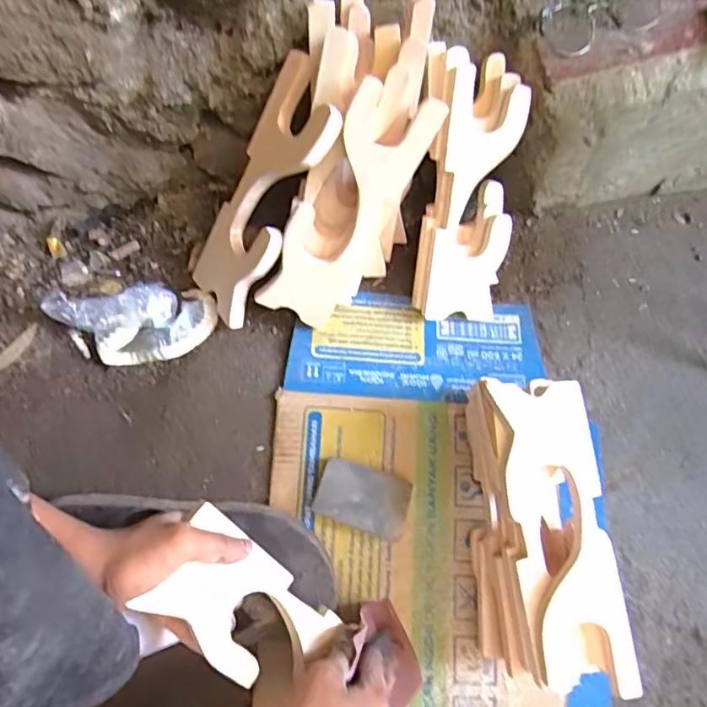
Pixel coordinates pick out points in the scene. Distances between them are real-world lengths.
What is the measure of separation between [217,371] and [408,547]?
0.241 m

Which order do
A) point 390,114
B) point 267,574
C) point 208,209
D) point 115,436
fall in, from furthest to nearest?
point 208,209, point 115,436, point 390,114, point 267,574

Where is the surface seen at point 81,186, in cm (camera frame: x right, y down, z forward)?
(-26.2, -16.1, 51.7)

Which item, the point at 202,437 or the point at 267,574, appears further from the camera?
the point at 202,437

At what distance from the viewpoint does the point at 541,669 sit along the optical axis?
38.5 cm

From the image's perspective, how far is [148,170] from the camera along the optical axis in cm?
51.3

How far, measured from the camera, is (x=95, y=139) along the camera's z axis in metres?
0.494

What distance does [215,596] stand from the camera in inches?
14.38

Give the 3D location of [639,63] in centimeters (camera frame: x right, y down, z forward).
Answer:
(24.6, -25.0, 46.3)

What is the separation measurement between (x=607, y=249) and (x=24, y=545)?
0.594 meters

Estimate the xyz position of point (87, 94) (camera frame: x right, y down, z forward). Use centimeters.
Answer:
(-22.2, -21.7, 44.7)

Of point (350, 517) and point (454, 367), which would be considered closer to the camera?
point (350, 517)

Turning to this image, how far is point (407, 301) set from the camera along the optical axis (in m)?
0.553

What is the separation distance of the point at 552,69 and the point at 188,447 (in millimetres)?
460

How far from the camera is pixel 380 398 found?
0.513m

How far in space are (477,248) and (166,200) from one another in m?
0.319

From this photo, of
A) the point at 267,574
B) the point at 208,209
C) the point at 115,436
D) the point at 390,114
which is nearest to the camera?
the point at 267,574

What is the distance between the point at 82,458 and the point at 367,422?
0.849 ft

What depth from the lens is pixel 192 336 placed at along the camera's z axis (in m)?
0.517

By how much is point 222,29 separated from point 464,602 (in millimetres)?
531

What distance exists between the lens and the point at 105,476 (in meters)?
0.475

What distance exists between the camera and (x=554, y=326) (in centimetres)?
55.9
